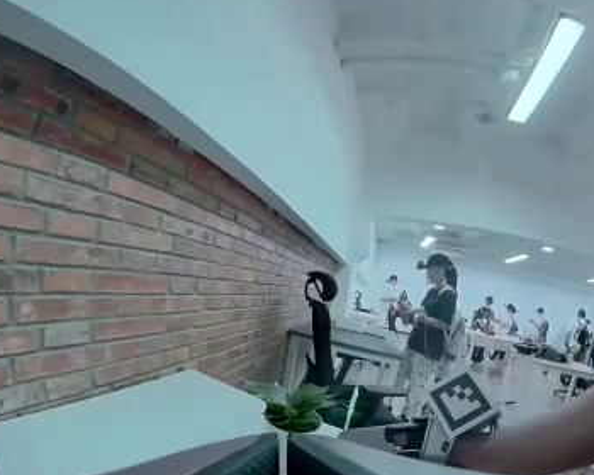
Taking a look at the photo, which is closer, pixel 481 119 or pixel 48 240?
pixel 48 240

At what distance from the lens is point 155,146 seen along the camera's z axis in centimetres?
65.0

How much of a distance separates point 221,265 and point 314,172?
0.843m

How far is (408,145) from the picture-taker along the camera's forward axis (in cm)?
325.1

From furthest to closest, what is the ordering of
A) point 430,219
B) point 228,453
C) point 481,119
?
point 430,219 → point 481,119 → point 228,453

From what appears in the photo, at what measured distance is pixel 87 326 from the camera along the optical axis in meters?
0.452

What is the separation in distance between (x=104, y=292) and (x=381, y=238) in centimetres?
571.9

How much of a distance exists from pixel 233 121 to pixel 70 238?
54.0cm

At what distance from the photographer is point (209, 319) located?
894mm

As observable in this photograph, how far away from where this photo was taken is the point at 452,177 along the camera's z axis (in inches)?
119.22

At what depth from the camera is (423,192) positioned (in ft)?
10.111

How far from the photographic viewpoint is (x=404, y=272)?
5317 mm

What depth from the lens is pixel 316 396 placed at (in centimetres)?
38.0

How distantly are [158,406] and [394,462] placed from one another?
2.075 ft

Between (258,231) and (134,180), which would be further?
(258,231)

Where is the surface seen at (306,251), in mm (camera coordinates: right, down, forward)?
(72, 107, 1961)

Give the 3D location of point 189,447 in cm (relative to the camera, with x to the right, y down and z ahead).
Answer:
(-20.7, 39.1, 35.4)

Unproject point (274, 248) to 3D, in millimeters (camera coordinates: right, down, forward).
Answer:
(-125, 58, 1414)

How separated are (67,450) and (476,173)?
396.8 centimetres

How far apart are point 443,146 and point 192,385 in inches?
145.98

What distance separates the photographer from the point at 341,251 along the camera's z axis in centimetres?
261.5

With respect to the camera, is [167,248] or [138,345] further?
[167,248]

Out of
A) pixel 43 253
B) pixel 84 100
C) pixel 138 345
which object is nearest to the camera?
pixel 43 253
